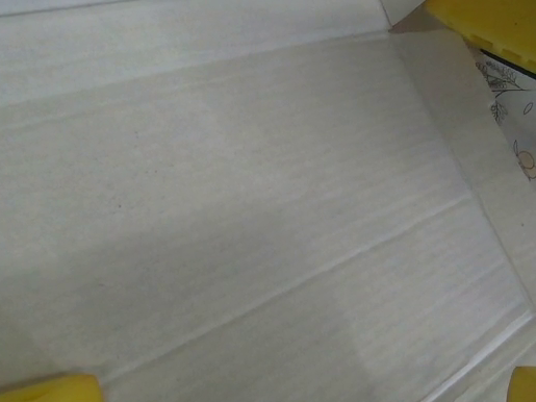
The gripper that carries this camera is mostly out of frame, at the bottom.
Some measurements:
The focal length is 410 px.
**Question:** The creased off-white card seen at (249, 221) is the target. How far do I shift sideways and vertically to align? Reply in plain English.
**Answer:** The end effector points straight at the creased off-white card seen at (249, 221) after shifting 0.6 in to the left and 0.9 in up.

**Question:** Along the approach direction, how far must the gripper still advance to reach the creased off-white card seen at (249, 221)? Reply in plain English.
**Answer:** Only counting the approach direction, the creased off-white card seen at (249, 221) is forward of the fingertip plane by 1.8 in.

